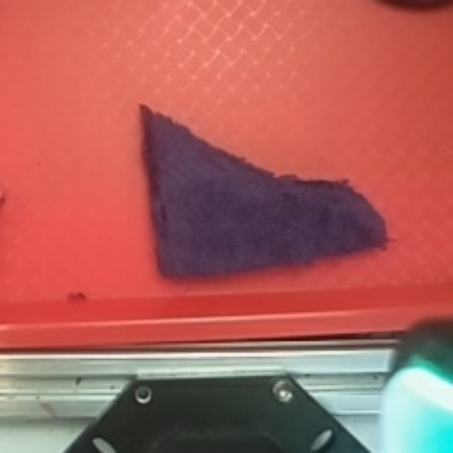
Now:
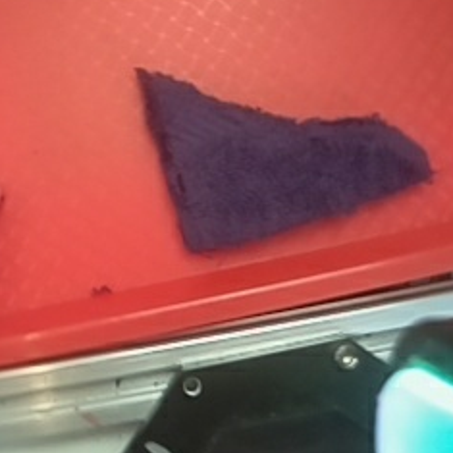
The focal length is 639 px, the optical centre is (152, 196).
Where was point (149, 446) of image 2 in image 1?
[96, 441]
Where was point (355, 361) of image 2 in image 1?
[290, 396]
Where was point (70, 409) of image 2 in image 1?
[31, 397]
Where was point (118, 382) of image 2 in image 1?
[78, 380]
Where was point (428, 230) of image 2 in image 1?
[376, 290]
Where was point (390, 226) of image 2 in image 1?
[343, 281]
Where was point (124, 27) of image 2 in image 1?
[135, 65]
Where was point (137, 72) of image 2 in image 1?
[141, 108]
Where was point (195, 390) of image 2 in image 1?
[145, 398]
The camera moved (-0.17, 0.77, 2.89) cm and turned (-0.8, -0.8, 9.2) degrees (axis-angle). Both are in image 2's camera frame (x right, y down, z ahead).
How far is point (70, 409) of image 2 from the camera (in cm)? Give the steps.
Match in image 1: (31, 397)
Lens distortion: small
Corrected for the turn = (31, 397) rotated by (0.8, 0.8, -9.2) degrees = (73, 403)
Shift in y = 403 - 409 = -6 px, too small to triangulate
Estimated depth ≈ 25.8 cm
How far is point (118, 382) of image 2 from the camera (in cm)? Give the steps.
Match in image 1: (78, 380)
Lens distortion: small
Corrected for the turn = (78, 380) rotated by (0.8, 0.8, -9.2) degrees = (117, 379)
Shift in y = 379 - 382 = -3 px, too small to triangulate
Estimated depth ≈ 25.8 cm
